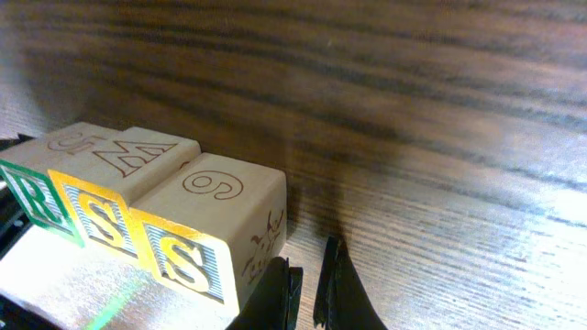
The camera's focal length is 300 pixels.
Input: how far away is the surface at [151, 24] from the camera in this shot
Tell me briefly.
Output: Somewhere near 8.2 cm.
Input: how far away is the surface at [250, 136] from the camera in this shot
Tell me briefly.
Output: Somewhere near 8.7 cm.
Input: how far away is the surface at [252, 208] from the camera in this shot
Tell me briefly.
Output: Somewhere near 7.3 cm.
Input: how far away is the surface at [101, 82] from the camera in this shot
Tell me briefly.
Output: Somewhere near 10.2 cm.
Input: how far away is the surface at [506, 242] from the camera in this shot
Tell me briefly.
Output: Somewhere near 7.1 cm.
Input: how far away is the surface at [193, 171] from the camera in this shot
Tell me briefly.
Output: Somewhere near 8.6 cm.
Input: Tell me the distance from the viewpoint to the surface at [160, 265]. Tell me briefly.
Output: Roughly 8.2 cm from the viewpoint.
